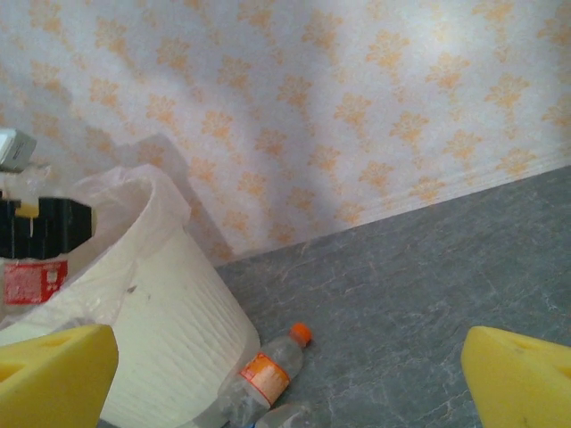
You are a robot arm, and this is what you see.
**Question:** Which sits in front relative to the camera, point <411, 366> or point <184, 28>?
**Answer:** Point <411, 366> is closest.

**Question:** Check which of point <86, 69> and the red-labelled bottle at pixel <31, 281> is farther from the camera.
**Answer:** Point <86, 69> lies farther out.

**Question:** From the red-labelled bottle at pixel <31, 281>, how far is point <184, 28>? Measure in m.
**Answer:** Estimated: 0.381 m.

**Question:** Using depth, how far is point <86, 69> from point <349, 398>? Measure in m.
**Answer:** About 0.612 m apart.

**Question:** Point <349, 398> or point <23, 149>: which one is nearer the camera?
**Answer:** Point <23, 149> is closer.

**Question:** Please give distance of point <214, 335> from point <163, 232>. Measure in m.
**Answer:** About 0.149 m apart.

